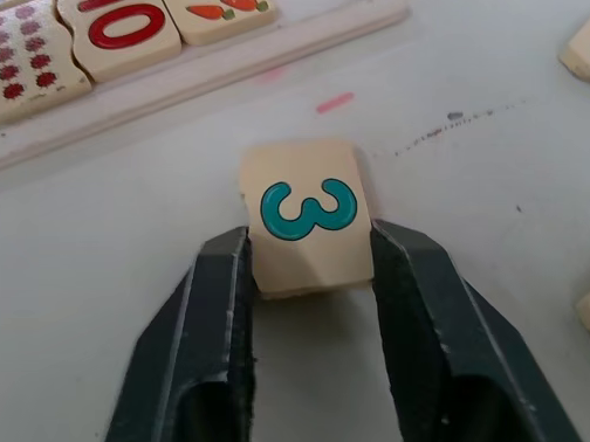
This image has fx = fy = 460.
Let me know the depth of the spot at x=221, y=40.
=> 12.6 cm
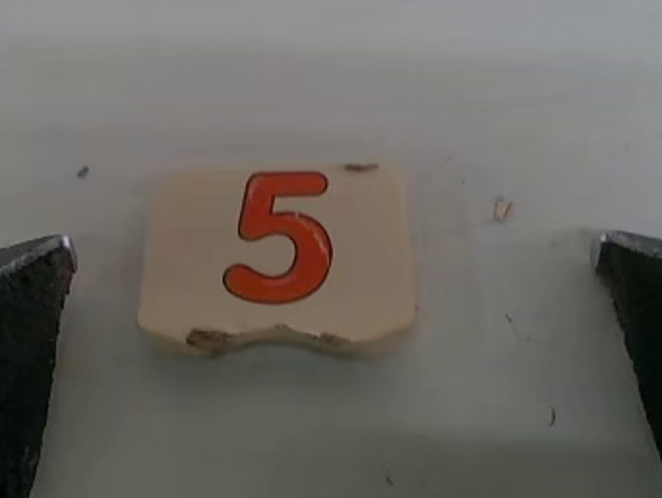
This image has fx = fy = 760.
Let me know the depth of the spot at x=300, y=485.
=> 8.8 cm
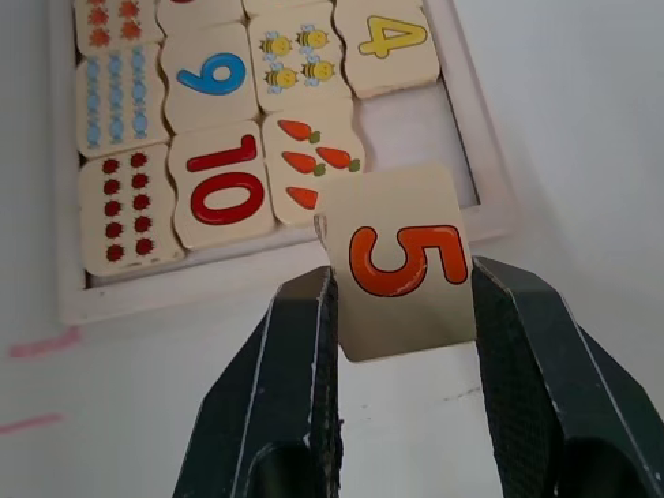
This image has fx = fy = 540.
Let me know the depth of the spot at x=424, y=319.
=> 9.8 cm
